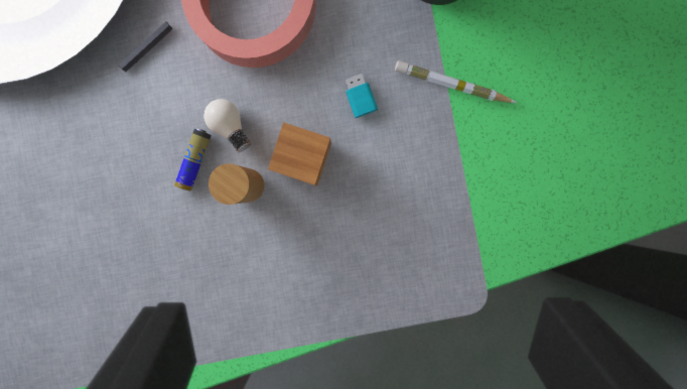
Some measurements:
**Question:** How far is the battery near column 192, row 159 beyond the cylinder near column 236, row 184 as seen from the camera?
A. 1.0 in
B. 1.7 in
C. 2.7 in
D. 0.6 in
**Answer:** B

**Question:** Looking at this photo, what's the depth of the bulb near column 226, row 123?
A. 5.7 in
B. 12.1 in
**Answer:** B

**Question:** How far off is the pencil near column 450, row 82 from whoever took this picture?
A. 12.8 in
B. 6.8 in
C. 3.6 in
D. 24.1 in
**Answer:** A

